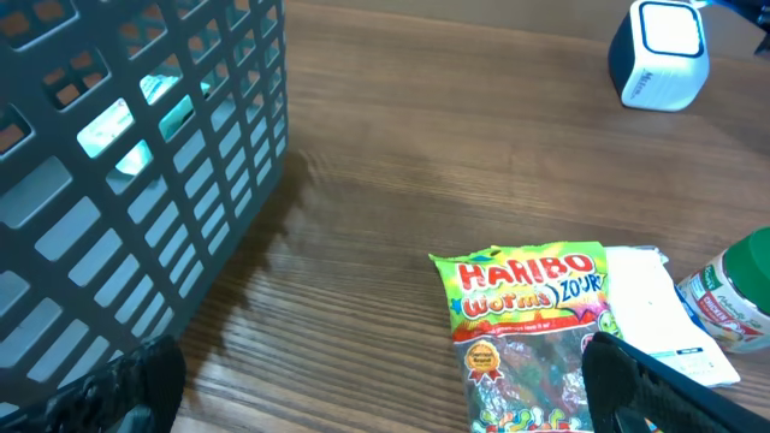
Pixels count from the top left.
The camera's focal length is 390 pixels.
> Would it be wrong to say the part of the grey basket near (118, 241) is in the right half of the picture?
Yes.
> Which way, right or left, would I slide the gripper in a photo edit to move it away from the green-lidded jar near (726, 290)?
Left.
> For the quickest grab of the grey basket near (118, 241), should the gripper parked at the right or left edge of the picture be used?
Left.
